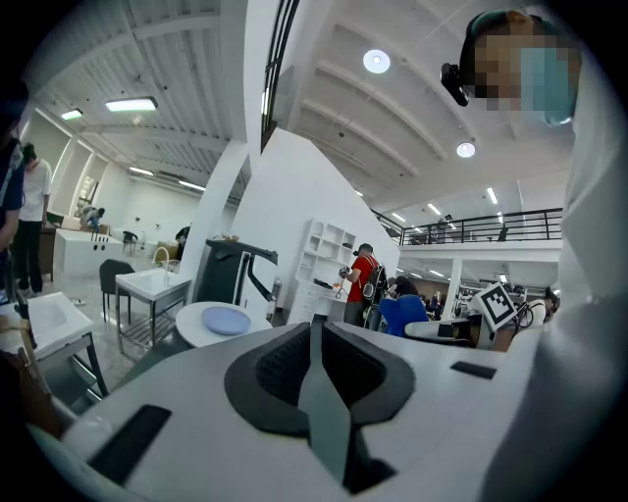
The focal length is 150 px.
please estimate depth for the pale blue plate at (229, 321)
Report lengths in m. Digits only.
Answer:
0.6
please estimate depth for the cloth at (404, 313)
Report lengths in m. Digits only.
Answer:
0.2
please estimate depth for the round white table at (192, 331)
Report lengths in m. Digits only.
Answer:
0.5
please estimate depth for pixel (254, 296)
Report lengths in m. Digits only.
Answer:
1.3
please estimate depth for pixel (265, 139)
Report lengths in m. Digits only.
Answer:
2.6
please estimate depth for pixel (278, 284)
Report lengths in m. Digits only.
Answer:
2.0
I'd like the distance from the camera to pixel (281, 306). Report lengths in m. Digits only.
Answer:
2.7
